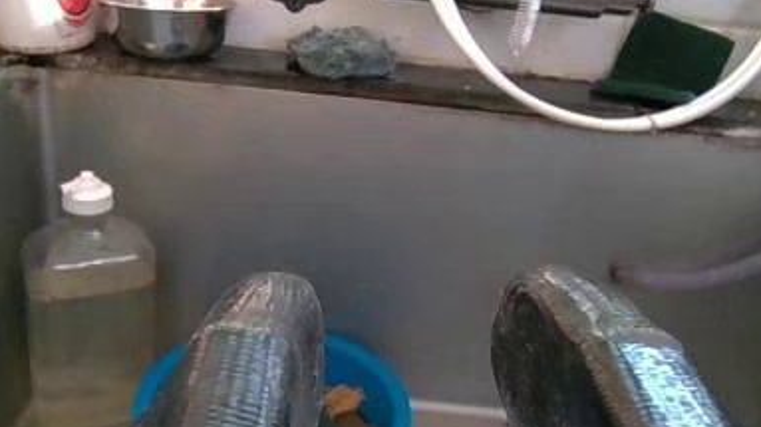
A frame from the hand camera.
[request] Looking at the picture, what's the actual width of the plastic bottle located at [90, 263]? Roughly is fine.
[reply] 77 millimetres
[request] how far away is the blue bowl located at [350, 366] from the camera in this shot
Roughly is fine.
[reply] 535 millimetres
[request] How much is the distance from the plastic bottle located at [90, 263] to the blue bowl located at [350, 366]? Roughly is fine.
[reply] 181 millimetres
